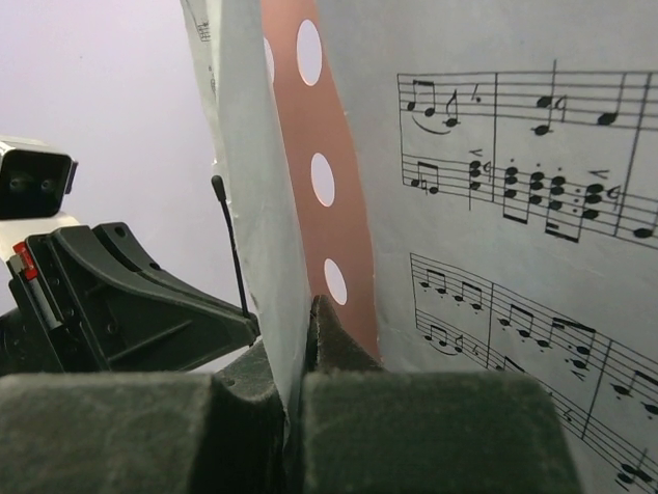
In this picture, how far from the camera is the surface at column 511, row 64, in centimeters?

approximately 6.3 cm

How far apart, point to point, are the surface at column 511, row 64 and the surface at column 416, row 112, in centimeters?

approximately 2.2 cm

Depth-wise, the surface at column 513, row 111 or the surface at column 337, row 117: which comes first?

the surface at column 513, row 111

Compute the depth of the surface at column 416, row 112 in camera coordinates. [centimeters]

approximately 8.3 cm

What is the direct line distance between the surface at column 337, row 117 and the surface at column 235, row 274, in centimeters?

approximately 55.3 cm

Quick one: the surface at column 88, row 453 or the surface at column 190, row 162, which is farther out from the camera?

the surface at column 190, row 162

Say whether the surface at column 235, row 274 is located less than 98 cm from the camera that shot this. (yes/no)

yes

